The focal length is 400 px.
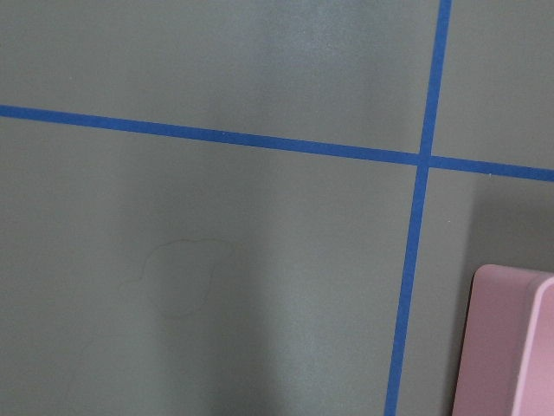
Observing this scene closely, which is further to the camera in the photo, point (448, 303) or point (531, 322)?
point (448, 303)

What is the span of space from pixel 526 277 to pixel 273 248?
0.188 meters

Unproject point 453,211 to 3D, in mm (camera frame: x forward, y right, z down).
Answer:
(341, 149, 4)

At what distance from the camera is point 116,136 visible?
1.152ft

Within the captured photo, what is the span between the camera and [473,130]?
1.112 ft

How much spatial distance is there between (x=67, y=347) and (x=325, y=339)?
0.753 feet

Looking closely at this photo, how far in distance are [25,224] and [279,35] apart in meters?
0.279

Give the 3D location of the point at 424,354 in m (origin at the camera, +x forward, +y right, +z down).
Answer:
(0.345, 0.126, 0.128)

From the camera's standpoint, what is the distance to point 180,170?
0.350 m

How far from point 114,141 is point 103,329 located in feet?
0.547

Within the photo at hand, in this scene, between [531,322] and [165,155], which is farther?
[165,155]

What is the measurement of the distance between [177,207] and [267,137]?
100 millimetres

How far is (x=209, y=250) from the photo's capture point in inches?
13.78

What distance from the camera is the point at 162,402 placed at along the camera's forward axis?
1.163 feet

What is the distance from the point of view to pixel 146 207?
0.351m

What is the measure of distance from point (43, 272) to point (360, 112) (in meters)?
0.312

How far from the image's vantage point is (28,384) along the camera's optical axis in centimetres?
35.8

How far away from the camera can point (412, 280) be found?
344 millimetres

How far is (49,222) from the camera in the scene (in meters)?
0.355

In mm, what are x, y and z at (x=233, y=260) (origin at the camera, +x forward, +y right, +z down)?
(349, -39, 47)
